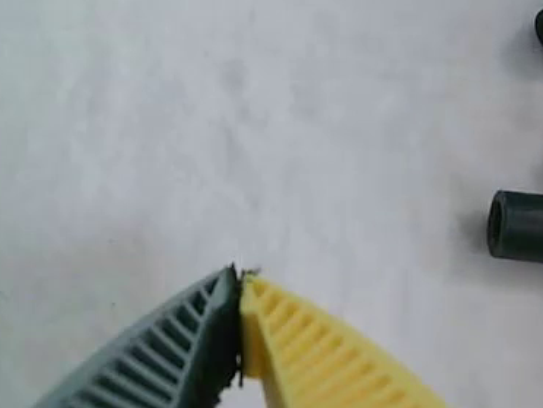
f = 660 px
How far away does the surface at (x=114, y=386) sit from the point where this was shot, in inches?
About 3.8 inches
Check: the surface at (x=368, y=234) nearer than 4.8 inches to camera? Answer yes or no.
No
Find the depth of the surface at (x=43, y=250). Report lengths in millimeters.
About 184 millimeters
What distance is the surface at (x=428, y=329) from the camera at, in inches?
About 6.7 inches
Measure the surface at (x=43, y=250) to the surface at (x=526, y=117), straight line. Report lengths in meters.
About 0.140 meters
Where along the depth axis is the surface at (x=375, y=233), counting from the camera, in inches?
About 7.0 inches
